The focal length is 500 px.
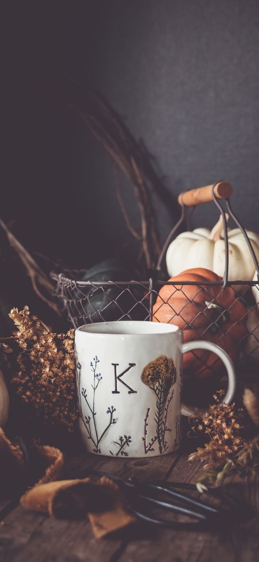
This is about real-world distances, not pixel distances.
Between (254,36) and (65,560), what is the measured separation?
3.53 feet

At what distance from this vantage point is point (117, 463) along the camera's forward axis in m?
0.55

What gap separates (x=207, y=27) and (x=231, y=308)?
0.73 m

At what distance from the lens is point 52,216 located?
4.00ft

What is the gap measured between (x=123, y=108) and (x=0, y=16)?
1.13 feet

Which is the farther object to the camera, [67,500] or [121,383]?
[121,383]

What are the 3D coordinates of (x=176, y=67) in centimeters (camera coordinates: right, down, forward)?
(11, -50, 117)

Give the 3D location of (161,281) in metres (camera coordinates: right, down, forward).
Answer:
(0.04, 0.00, 0.69)

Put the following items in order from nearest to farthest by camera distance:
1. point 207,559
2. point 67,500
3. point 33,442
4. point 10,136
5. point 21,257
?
point 207,559 < point 67,500 < point 33,442 < point 21,257 < point 10,136

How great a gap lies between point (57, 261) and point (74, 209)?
0.52ft

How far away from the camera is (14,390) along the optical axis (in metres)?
0.63

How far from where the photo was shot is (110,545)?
401 mm

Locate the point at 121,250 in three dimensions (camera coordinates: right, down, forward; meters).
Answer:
(-0.02, -0.07, 1.22)

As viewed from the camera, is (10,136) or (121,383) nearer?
(121,383)

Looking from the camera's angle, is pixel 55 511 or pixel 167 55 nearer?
pixel 55 511

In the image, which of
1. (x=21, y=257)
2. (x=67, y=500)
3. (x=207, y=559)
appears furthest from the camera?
(x=21, y=257)

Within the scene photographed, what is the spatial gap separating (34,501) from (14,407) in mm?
197

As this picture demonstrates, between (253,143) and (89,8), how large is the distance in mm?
516

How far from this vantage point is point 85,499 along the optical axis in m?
0.45

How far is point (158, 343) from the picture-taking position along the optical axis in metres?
0.54

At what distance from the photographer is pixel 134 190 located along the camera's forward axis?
1.20 meters

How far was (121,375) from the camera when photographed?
0.54 meters

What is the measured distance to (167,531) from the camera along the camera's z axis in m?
0.42
